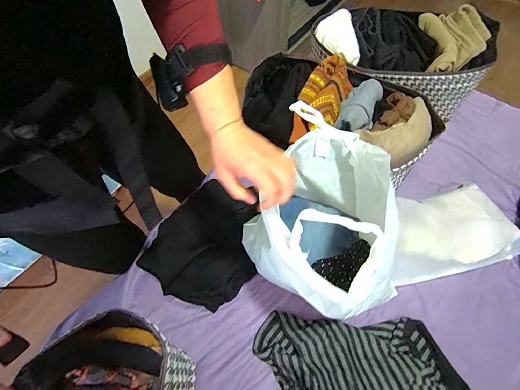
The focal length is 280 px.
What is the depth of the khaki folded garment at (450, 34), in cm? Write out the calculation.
Edge pixels: (420, 28), (488, 29)
Real size: about 18.6 cm
Size in the image = sqrt((488 - 420)^2 + (29 - 28)^2) = 68 px
Distance from the camera = focal length * real size / size in the image = 280 * 18.6 / 68 = 76.6 cm
